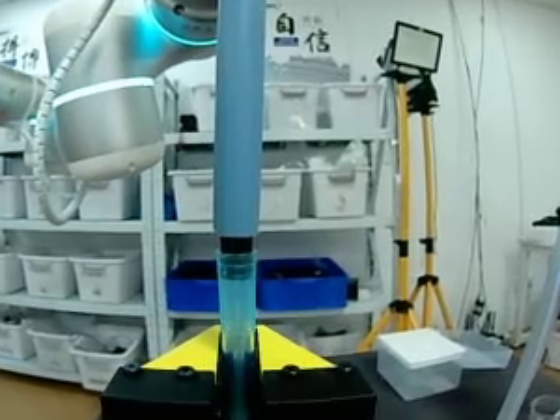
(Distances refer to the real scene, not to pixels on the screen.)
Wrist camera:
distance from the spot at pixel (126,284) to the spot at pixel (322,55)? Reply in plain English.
My estimate is 1.81 m.
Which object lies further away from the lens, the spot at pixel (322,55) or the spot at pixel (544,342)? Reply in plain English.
The spot at pixel (322,55) sits farther back.
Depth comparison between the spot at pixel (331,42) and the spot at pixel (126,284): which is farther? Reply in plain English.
The spot at pixel (331,42) is farther.
